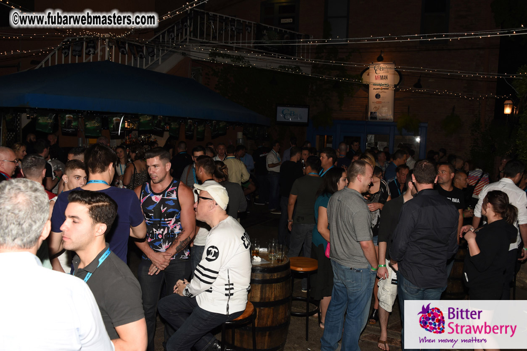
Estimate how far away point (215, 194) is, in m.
2.65
